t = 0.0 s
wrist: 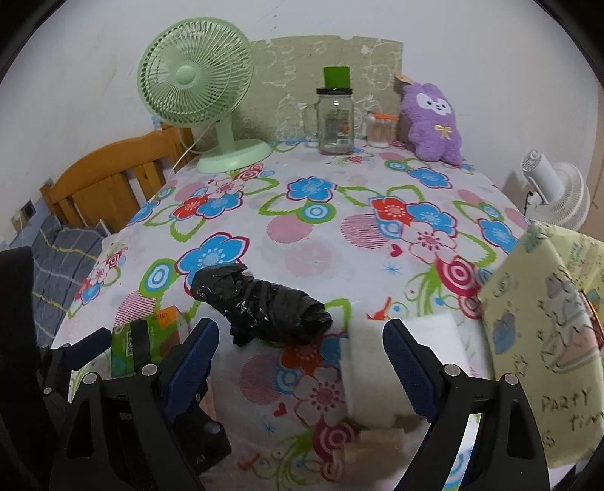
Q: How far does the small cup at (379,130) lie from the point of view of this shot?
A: 17.5 in
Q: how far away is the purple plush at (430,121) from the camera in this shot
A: 14.8 in
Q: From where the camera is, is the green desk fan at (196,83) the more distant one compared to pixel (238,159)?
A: nope
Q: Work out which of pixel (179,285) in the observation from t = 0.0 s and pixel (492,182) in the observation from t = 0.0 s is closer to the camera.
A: pixel (179,285) in the observation from t = 0.0 s
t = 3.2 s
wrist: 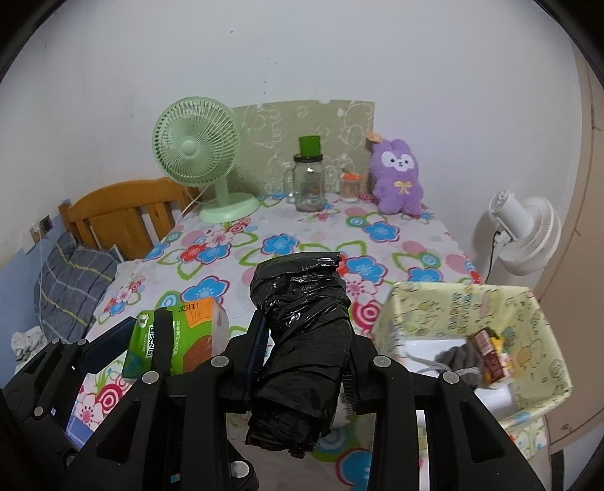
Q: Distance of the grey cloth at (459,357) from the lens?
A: 7.6 in
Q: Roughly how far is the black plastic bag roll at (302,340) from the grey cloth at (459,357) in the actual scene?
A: 8.6 in
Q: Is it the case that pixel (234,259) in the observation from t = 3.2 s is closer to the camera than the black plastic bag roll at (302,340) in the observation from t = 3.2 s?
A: nope
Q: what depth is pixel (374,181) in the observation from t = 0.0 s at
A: 13.5 in
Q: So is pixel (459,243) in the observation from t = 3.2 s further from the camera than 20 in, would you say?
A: yep
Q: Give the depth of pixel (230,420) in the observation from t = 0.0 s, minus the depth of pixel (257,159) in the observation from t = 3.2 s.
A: -20.6 in
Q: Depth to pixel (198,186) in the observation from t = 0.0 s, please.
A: 15.3 in
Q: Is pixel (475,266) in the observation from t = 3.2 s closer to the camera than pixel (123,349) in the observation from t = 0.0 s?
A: nope
